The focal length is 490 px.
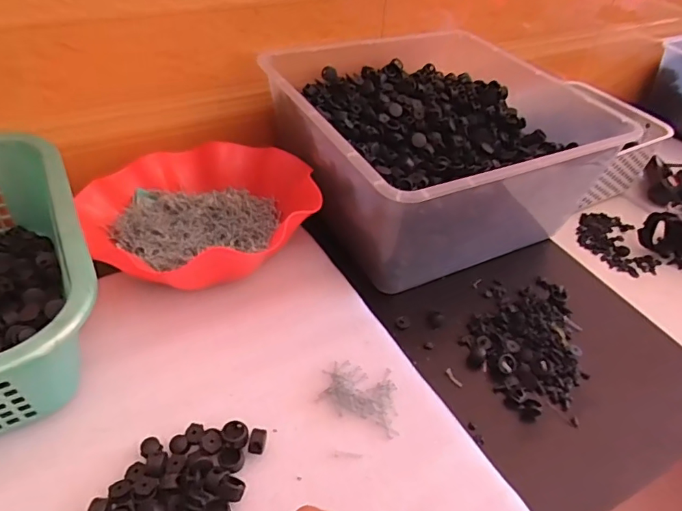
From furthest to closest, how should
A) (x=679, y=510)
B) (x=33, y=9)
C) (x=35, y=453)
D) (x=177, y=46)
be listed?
1. (x=679, y=510)
2. (x=177, y=46)
3. (x=33, y=9)
4. (x=35, y=453)

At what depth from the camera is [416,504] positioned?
336mm

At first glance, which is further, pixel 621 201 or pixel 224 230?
pixel 621 201

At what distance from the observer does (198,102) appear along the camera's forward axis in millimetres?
571

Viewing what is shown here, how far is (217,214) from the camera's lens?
51.6cm

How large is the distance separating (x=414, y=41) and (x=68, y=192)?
44.9cm

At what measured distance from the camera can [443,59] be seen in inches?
26.67

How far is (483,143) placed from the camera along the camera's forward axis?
573mm

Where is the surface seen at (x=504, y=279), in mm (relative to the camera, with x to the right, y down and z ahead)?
(172, 25, 517)

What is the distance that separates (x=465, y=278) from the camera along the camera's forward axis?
51.4cm

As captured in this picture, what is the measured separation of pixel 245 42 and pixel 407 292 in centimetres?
32.6

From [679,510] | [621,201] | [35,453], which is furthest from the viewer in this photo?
[679,510]

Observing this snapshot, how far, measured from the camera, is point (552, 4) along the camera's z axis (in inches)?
36.22

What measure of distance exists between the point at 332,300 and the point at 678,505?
147.6cm

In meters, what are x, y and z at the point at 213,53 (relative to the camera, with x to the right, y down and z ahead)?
(-0.138, -0.218, 0.535)

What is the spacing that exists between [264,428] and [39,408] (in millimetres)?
156

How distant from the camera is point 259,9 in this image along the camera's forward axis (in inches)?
20.62

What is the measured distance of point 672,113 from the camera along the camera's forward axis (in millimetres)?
1033

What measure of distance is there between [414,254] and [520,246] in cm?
18.0

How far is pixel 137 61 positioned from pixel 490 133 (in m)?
0.40

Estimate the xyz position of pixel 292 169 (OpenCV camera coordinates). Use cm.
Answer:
(-5.3, -9.4, 53.9)

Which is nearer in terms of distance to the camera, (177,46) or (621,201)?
(177,46)

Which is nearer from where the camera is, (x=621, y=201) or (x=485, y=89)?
(x=485, y=89)
